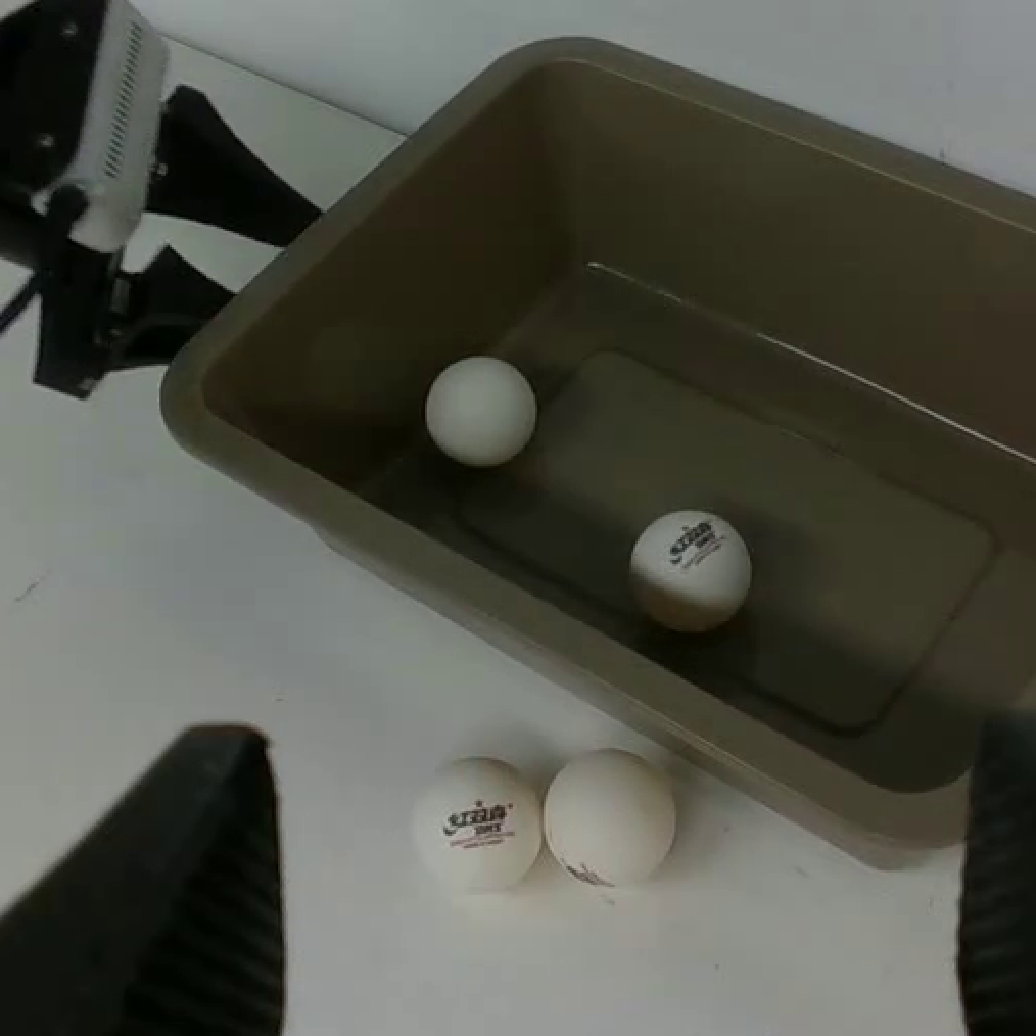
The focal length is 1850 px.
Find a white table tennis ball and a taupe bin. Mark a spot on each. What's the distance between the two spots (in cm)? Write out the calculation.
White table tennis ball: pixel (477, 397), depth ≈ 66.4 cm
Taupe bin: pixel (857, 356), depth ≈ 69.3 cm
Difference in the image plane ≈ 14.2 cm
Depth difference = 69.3 − 66.4 = 2.9 cm
Straight-line distance = √(difference in the image plane² + depth difference²) = √(14.2² + 2.9²) = 14.5 cm
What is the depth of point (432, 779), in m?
0.581
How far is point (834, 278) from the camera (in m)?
0.674
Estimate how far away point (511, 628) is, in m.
0.546
